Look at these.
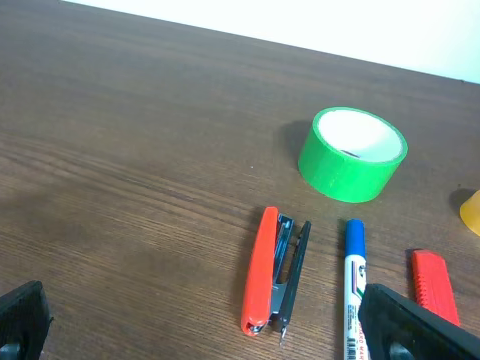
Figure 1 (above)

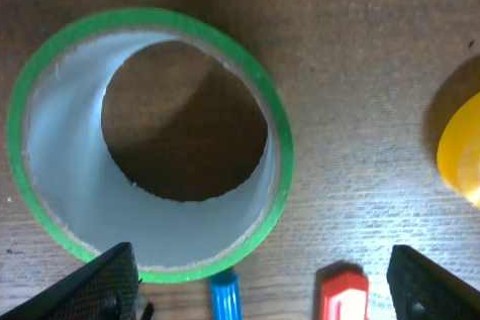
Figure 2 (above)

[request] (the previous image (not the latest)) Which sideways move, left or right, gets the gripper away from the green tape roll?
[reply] left
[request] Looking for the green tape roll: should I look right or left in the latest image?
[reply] left
